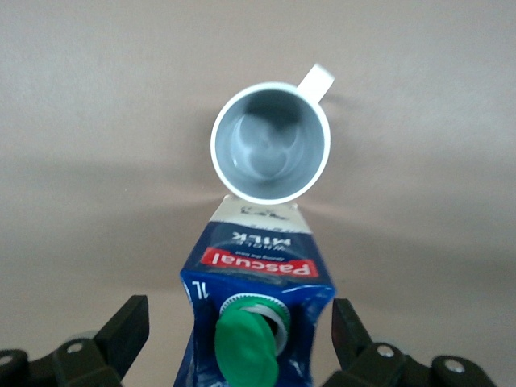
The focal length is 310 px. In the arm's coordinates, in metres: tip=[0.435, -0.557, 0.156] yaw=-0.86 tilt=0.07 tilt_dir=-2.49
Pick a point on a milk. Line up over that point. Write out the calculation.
Milk: at (255, 277)
Going straight down, the gripper lands at: (240, 315)
Gap right in the image ≈ 0.009 m
Gap up in the image ≈ 0.028 m
Image right, in the arm's axes = (cos(yaw), sin(yaw)) = (cos(-0.86), sin(-0.86)) = (0.652, -0.758)
Image up, in the arm's axes = (-sin(yaw), cos(yaw)) = (0.758, 0.652)
Move = gap right × image right + gap up × image up = 0.009 × (0.652, -0.758) + 0.028 × (0.758, 0.652) = (0.027, 0.011) m
Target = tip + move = (0.435, -0.557) + (0.027, 0.011) = (0.462, -0.546) m
Distance to move = √(0.027² + 0.011²) = 0.029 m
Already lined up (within 0.02 m)? 0.029 ≥ 0.02, so no
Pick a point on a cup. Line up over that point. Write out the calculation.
Cup: at (271, 143)
Going straight down, the gripper lands at: (240, 315)
Gap right in the image ≈ 0.022 m
Gap up in the image ≈ 0.090 m
Image right, in the arm's axes = (cos(yaw), sin(yaw)) = (cos(-0.86), sin(-0.86)) = (0.652, -0.758)
Image up, in the arm's axes = (-sin(yaw), cos(yaw)) = (0.758, 0.652)
Move = gap right × image right + gap up × image up = 0.022 × (0.652, -0.758) + 0.090 × (0.758, 0.652) = (0.083, 0.042) m
Target = tip + move = (0.435, -0.557) + (0.083, 0.042) = (0.518, -0.515) m
Distance to move = √(0.083² + 0.042²) = 0.093 m
Already lined up (within 0.02 m)? 0.093 ≥ 0.02, so no
